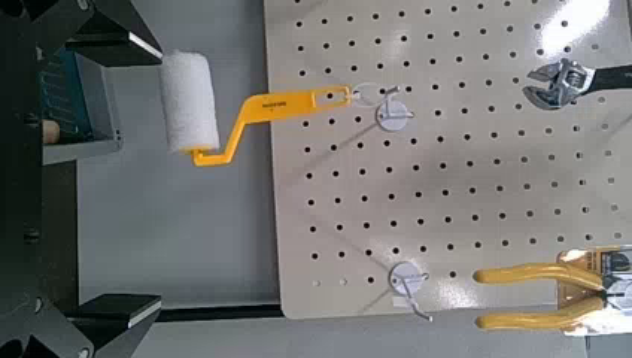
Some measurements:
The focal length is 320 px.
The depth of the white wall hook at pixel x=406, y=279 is 338 mm.
